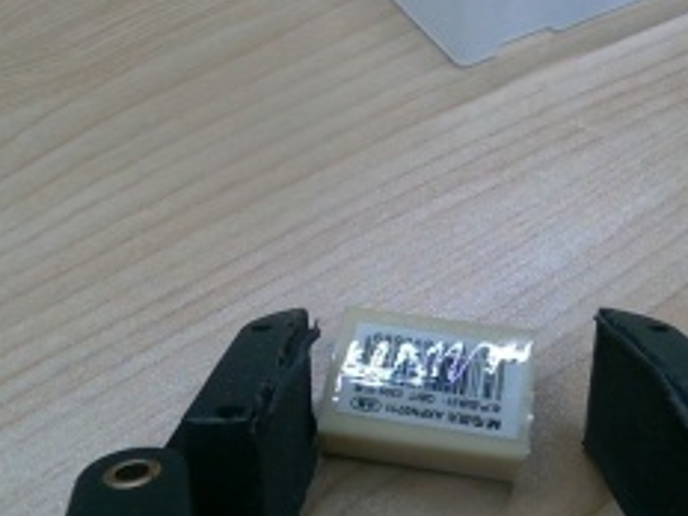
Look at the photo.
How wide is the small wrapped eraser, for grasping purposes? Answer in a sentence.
In reality, the small wrapped eraser is 3.2cm wide.
